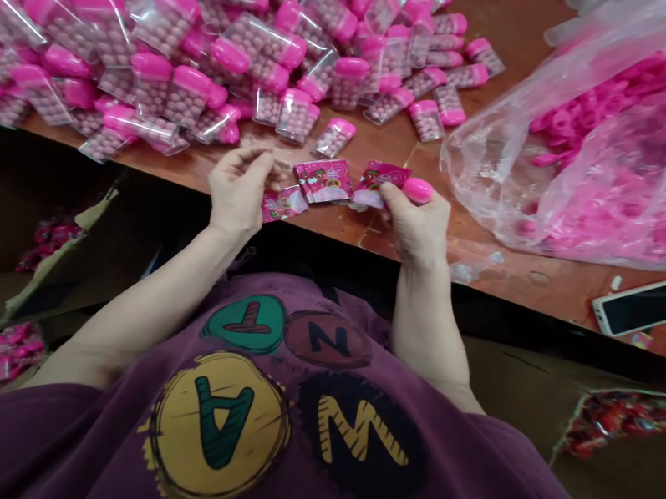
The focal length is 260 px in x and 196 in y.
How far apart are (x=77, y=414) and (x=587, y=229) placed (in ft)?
2.081

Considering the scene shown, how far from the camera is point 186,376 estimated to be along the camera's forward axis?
0.517 feet

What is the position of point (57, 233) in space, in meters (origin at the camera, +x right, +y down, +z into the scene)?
(-0.723, -0.056, 0.609)

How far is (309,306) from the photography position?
31.6 cm

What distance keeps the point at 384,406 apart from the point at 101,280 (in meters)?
0.601

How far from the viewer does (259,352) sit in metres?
0.211

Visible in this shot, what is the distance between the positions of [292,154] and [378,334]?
14.93 inches

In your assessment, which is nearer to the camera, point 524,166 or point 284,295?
point 284,295

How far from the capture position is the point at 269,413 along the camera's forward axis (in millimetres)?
168

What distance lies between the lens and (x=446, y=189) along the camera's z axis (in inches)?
16.68

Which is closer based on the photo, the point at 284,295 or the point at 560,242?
the point at 284,295

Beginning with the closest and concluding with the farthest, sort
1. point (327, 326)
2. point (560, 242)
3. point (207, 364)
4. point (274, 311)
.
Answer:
1. point (207, 364)
2. point (274, 311)
3. point (327, 326)
4. point (560, 242)

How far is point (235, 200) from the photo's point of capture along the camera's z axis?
0.816 feet

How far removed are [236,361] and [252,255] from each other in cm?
29.4

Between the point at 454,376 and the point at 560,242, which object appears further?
the point at 560,242

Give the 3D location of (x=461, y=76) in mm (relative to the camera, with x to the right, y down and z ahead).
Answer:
(200, -361, 432)

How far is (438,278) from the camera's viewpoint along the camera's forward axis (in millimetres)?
319

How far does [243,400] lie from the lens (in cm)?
17.1

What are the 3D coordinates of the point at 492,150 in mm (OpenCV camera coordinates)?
(243, -203, 435)

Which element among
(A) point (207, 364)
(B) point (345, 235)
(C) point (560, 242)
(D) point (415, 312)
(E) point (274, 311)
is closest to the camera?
(A) point (207, 364)

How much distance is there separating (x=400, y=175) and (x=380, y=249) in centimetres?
14.1

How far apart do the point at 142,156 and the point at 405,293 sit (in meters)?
0.414

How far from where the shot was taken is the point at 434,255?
1.027 feet
